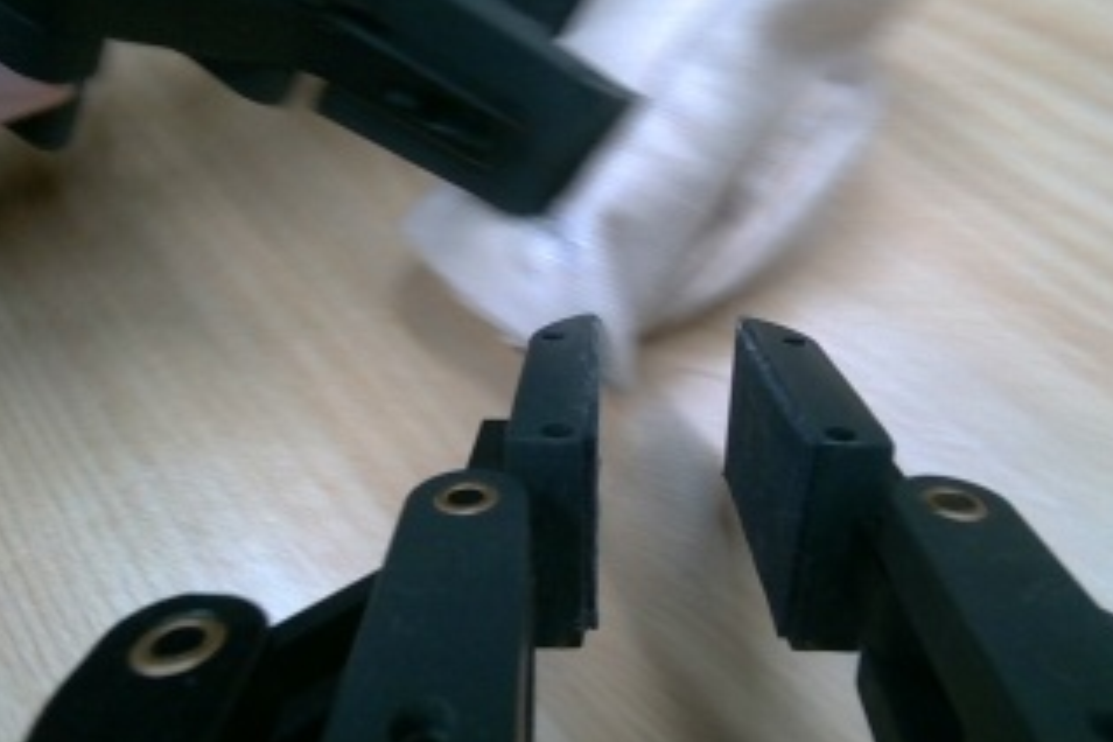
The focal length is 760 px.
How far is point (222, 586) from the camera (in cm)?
11.1
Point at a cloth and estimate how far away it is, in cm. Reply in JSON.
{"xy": [733, 22], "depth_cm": 10.7}
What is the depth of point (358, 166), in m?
0.15
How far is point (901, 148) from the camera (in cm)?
14.2
